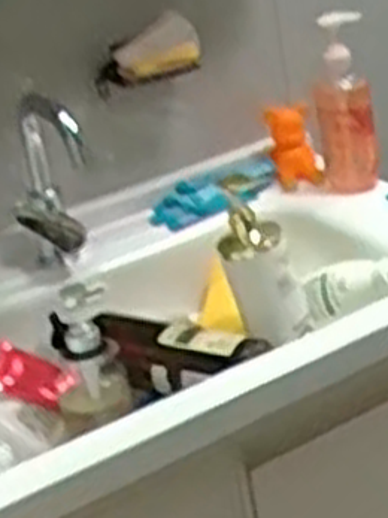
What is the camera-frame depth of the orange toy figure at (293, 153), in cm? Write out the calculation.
Edge pixels: (270, 106), (293, 190)
Real span parallel to the image plane ≈ 12.1 cm
Span in pixels = √((293 − 270)² + (190 − 106)²) = 87 px
Focal length ≈ 1140 px
Depth = focal length × real span ÷ span in pixels = 1140 × 12.1 ÷ 87 = 158.6 cm
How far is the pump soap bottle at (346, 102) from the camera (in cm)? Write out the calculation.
Edge pixels: (334, 10), (353, 194)
Real span parallel to the image plane ≈ 24.4 cm
Span in pixels = √((353 − 334)² + (194 − 10)²) = 185 px
Depth = focal length × real span ÷ span in pixels = 1140 × 24.4 ÷ 185 = 150.4 cm
